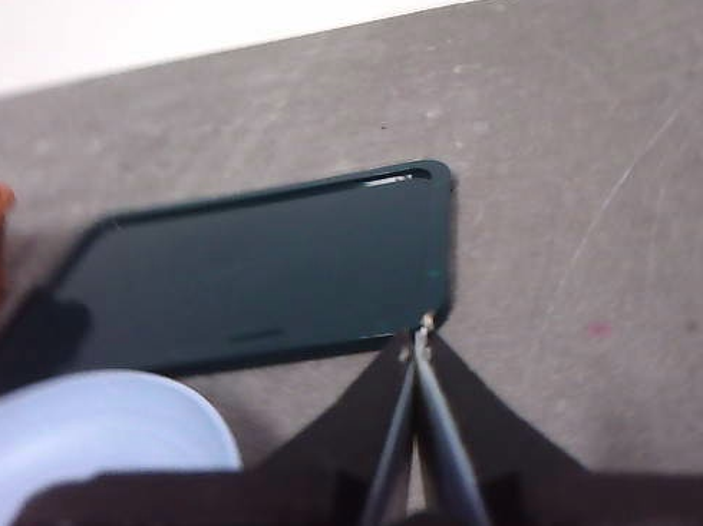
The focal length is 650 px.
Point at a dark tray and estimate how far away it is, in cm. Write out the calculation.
Position in the image: (263, 268)
Opposite edges: (3, 325), (453, 245)
Span in the image = sqrt((453 - 3)^2 + (325 - 245)^2) = 457 px
True span: about 27.3 cm
Distance = focal length * true span / span in the image = 650 * 27.3 / 457 = 38.8 cm
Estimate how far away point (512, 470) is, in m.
0.079
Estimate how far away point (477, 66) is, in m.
0.566
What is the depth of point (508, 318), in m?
0.304
